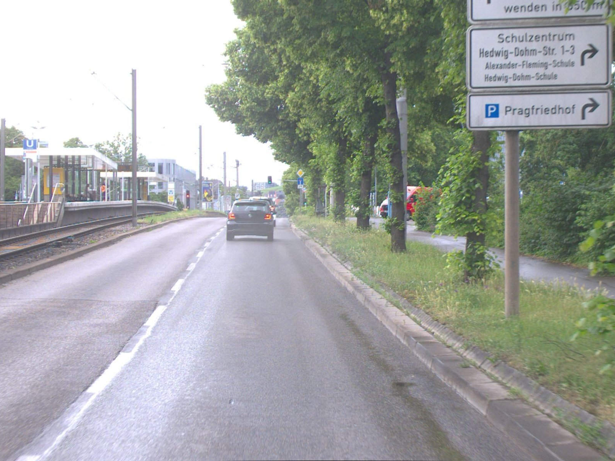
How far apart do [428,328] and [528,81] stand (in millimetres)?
3196

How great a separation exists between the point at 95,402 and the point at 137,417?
0.79 meters

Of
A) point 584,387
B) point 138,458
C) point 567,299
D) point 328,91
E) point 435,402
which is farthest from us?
point 328,91

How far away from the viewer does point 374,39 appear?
3118cm

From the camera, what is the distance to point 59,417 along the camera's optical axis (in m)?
10.0

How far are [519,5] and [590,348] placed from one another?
208 inches

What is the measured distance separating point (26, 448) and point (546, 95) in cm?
876

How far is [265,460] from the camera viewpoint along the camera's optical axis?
8.43 m

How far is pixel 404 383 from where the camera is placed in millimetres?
12367

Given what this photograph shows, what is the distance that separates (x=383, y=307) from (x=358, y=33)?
11942 millimetres

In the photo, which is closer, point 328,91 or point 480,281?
point 480,281

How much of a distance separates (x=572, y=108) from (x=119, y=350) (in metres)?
5.92

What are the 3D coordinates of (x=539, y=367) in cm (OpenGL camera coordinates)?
(189, -110, -1069)

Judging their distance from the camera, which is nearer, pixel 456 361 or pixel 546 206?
pixel 456 361

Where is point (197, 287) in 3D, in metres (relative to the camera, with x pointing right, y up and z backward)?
(-1.96, -1.01, -23.49)

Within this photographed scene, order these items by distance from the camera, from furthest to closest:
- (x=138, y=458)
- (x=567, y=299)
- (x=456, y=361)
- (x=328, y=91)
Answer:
(x=328, y=91) → (x=567, y=299) → (x=456, y=361) → (x=138, y=458)

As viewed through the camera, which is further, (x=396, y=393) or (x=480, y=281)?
(x=480, y=281)

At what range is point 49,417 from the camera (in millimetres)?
9996

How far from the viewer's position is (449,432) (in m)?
9.77

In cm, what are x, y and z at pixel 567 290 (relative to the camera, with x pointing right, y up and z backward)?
(384, -88, -1939)

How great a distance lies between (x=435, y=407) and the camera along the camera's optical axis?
35.6 feet

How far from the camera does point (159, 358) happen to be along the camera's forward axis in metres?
13.6

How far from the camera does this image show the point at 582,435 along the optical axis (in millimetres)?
8437
